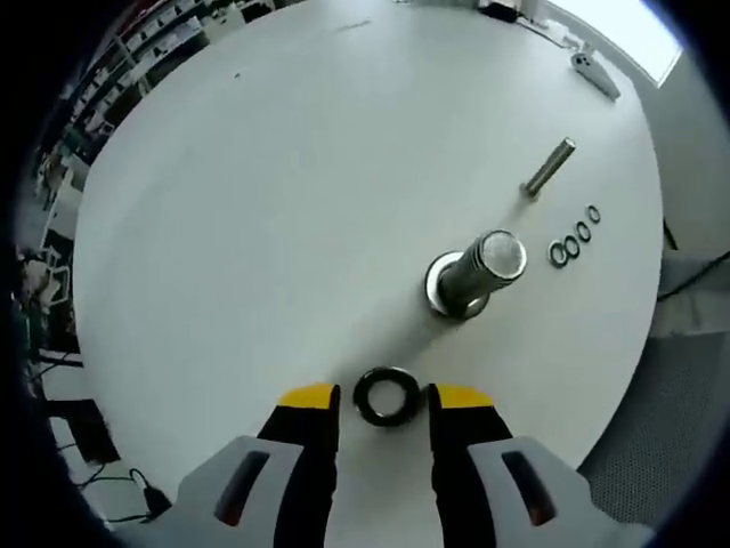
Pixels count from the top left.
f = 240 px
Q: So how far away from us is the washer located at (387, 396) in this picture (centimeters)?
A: 12.2 cm
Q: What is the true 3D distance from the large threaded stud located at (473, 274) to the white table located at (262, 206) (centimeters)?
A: 14.4 cm
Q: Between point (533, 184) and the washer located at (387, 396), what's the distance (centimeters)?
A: 16.7 cm
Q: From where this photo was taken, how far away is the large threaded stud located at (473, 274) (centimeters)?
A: 8.0 cm
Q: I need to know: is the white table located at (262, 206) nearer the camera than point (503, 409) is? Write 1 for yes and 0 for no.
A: 0
